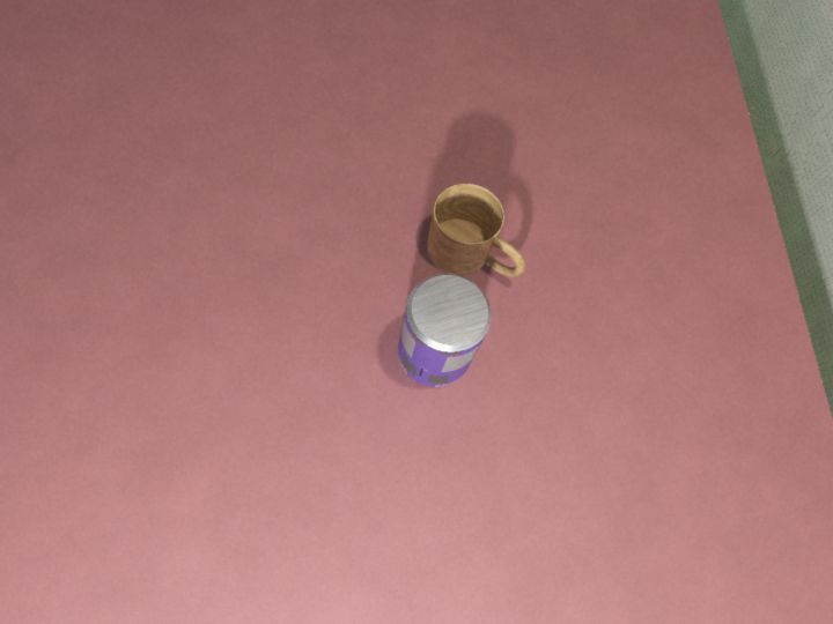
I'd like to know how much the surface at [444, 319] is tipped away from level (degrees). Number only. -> 0
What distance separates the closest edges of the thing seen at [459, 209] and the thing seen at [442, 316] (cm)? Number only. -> 5
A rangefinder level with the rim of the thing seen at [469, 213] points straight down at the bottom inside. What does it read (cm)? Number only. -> 6
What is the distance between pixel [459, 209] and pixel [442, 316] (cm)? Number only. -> 19
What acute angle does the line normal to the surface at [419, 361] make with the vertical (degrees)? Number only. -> 90
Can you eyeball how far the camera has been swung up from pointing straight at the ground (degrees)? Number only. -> 24
